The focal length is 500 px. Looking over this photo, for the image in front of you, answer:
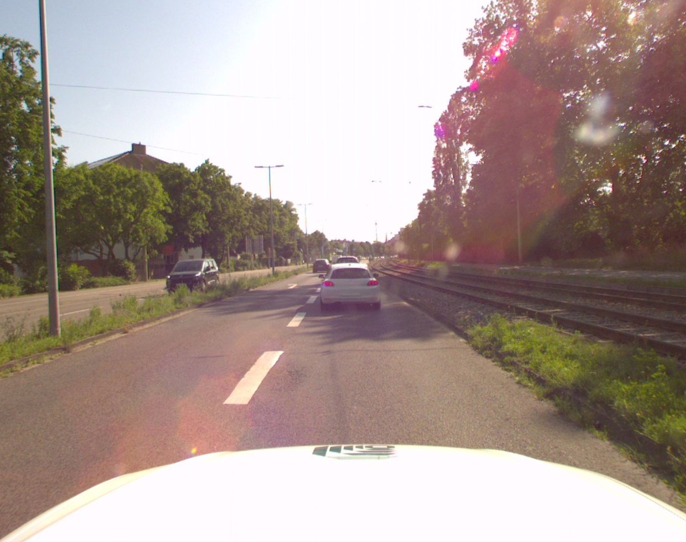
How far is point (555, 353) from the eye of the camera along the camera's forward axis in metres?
6.49

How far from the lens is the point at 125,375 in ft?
22.8

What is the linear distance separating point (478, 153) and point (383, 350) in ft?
104

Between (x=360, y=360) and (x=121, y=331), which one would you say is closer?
(x=360, y=360)

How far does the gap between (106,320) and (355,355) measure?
7.25 meters

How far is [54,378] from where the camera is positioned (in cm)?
692

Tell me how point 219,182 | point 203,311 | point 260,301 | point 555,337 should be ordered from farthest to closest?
point 219,182 → point 260,301 → point 203,311 → point 555,337

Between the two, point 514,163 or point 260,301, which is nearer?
point 260,301

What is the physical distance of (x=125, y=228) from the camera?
40771 mm

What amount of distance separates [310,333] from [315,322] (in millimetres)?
1887

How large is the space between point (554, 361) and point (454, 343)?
8.82ft

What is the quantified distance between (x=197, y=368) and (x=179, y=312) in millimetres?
7947

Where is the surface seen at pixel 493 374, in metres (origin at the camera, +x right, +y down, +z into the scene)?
(1.93, 1.31, 6.51)

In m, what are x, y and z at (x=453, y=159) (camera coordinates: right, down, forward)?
(15.75, -15.68, 71.38)

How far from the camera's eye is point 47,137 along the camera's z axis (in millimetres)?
9666

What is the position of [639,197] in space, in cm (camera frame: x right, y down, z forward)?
(1741, -426, 2940)

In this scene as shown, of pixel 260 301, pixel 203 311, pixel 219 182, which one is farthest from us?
pixel 219 182

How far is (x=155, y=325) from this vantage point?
41.2 ft

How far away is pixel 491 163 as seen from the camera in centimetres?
3685

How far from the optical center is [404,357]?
302 inches

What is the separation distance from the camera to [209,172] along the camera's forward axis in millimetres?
61379

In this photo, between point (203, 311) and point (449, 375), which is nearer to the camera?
point (449, 375)

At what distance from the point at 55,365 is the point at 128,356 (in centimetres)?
103
